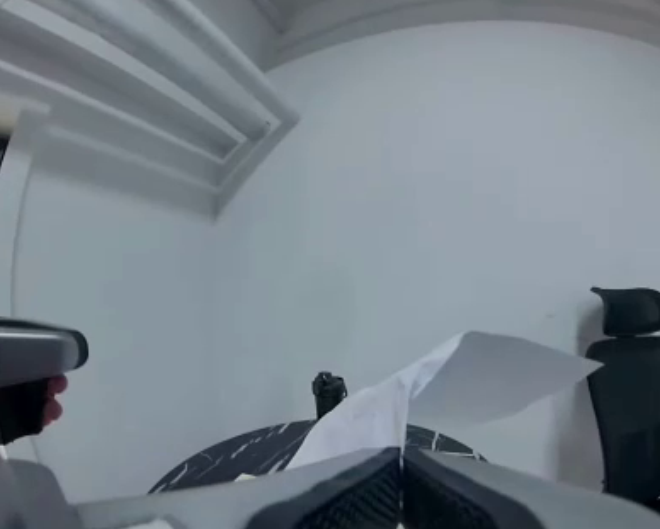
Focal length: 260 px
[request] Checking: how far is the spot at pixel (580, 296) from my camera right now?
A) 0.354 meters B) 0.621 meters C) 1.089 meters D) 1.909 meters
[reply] B)
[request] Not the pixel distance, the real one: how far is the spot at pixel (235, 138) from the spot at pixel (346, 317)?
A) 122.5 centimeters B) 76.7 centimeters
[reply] A)
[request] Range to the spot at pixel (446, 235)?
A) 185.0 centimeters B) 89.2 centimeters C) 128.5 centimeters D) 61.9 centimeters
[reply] B)
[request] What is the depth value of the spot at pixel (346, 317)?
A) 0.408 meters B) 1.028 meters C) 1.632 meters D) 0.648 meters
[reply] B)
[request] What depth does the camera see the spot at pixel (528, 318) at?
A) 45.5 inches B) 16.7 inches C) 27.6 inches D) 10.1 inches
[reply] C)
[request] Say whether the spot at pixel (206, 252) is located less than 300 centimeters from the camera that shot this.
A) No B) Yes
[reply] B)
